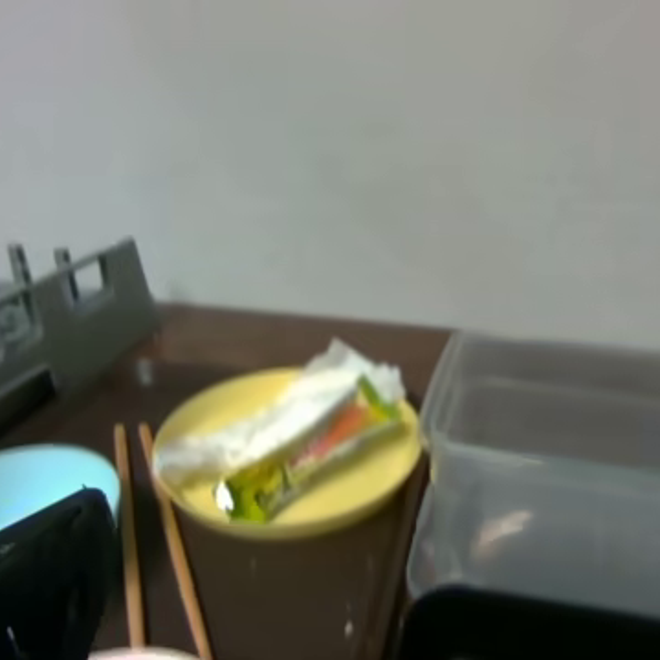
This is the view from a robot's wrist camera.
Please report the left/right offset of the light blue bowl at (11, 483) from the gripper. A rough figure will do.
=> 23 centimeters left
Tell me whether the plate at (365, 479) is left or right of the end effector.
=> Left
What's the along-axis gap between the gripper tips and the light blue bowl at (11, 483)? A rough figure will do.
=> Around 20 centimeters
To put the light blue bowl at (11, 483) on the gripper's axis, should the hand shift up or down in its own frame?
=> Down
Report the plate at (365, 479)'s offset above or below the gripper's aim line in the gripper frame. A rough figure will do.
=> 19 centimeters down
